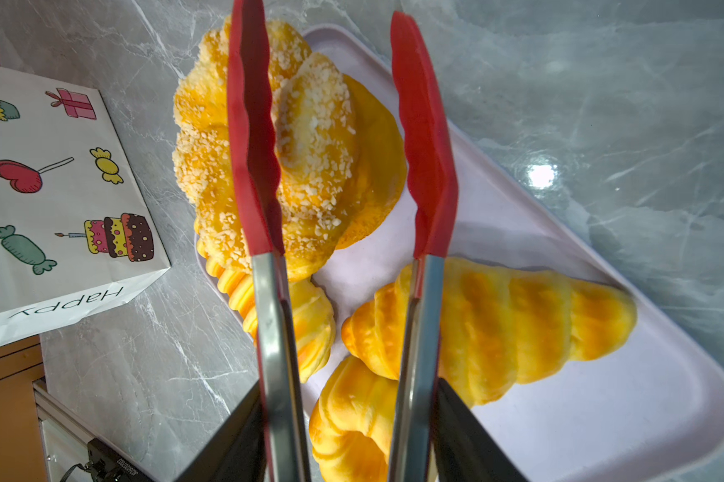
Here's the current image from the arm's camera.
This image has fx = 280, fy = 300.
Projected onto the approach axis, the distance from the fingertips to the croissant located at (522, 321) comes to 3.7cm.
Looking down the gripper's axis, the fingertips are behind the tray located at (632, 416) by 3.0cm.
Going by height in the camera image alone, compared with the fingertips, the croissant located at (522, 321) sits higher.
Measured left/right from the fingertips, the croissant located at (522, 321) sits 7.9cm right.
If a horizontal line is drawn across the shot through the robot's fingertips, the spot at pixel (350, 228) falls above it.
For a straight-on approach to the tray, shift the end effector 14.8cm right and 5.9cm down.
